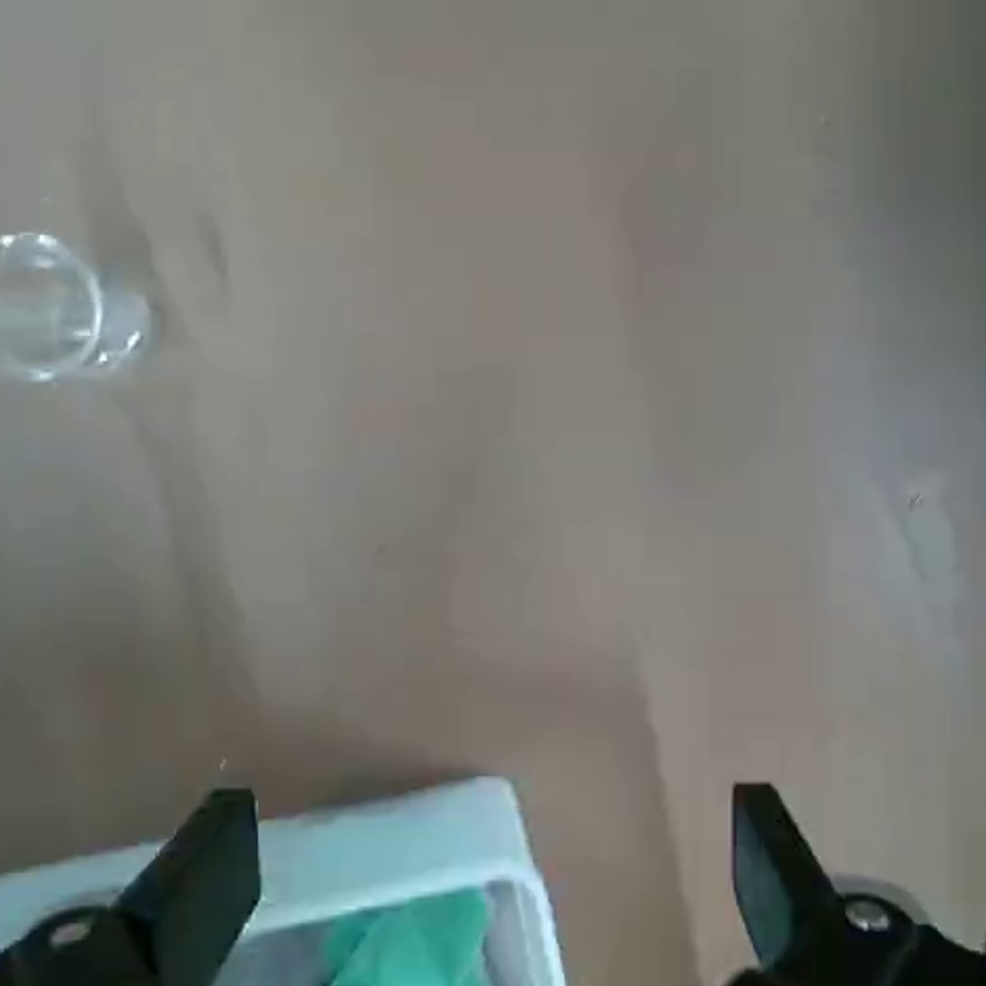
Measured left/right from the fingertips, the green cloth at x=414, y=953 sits 0.050 metres left.
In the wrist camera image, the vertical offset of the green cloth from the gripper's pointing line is 0.162 metres down.
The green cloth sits 0.353 metres from the camera.
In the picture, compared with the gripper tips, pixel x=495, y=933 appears lower.
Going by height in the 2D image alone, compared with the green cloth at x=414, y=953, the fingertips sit higher.
